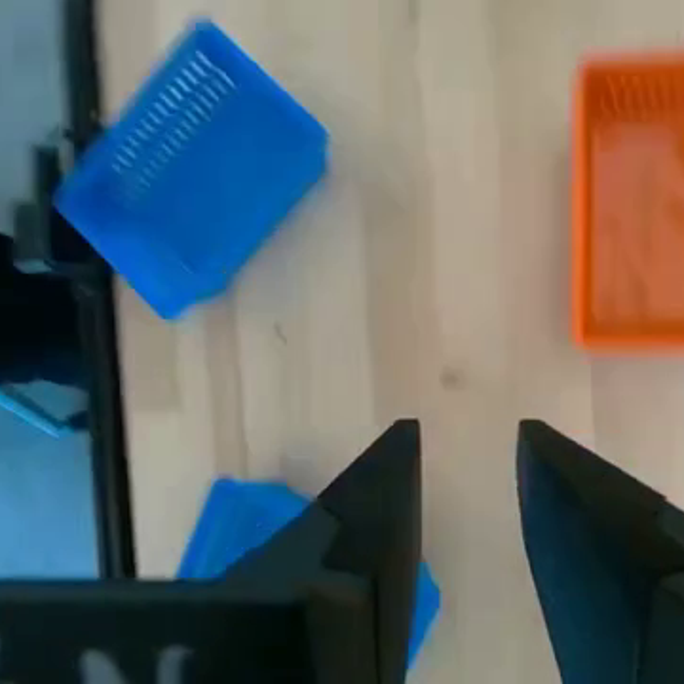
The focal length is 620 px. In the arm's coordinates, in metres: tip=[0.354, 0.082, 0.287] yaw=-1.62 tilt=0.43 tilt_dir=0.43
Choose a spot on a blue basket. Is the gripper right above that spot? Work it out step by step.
Blue basket: at (183, 189)
Where the gripper would land: (520, 378)
Gap right in the image ≈ -0.235 m
Gap up in the image ≈ 0.133 m
Image right, in the arm's axes = (cos(yaw), sin(yaw)) = (cos(-1.62), sin(-1.62)) = (-0.049, -0.999)
Image up, in the arm's axes = (-sin(yaw), cos(yaw)) = (0.999, -0.049)
Move = gap right * image right + gap up * image up = -0.235 * (-0.049, -0.999) + 0.133 * (0.999, -0.049) = (0.144, 0.228) m
Goal = tip + move = (0.354, 0.082) + (0.144, 0.228) = (0.498, 0.310) m
Length of the move = sqrt(0.144^2 + 0.228^2) = 0.270 m
Lined up (within 0.02 m)? 0.270 >= 0.02, so no
